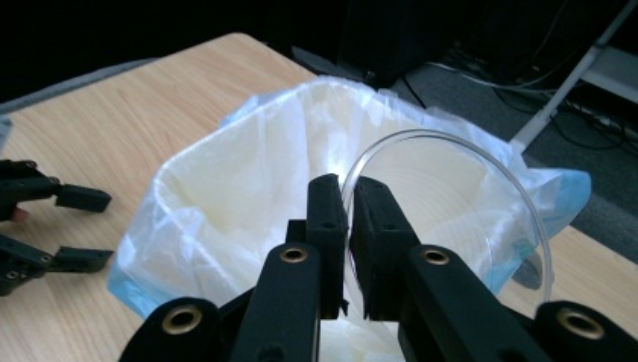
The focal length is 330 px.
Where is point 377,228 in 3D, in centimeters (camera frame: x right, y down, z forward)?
(1.4, 1.1, 7.8)

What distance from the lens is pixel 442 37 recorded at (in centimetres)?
172.0

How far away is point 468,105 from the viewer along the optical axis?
1607mm

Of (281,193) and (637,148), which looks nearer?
(281,193)

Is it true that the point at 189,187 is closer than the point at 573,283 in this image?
Yes

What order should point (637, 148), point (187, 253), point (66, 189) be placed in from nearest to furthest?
point (187, 253), point (66, 189), point (637, 148)

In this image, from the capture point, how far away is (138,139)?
0.388 metres

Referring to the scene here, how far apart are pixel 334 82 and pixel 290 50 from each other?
1.255 metres

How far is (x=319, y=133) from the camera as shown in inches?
10.23

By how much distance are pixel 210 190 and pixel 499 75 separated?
1916 millimetres

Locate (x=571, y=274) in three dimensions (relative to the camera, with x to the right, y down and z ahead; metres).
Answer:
(0.248, 0.092, 0.322)

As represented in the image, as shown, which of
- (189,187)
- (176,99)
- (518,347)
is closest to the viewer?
(518,347)

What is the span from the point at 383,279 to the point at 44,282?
1.042 ft

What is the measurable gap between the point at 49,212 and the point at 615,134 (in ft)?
6.914

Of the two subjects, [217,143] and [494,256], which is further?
[217,143]

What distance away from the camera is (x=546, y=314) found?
56 millimetres

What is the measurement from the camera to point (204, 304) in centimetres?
5.8

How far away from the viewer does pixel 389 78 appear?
1582 mm

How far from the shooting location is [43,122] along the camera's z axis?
390mm

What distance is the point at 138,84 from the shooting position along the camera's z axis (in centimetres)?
45.2

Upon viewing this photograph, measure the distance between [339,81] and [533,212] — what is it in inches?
5.98

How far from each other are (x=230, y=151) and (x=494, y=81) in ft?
6.151

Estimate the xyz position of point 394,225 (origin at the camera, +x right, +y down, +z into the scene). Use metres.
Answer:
(0.018, 0.011, 0.080)
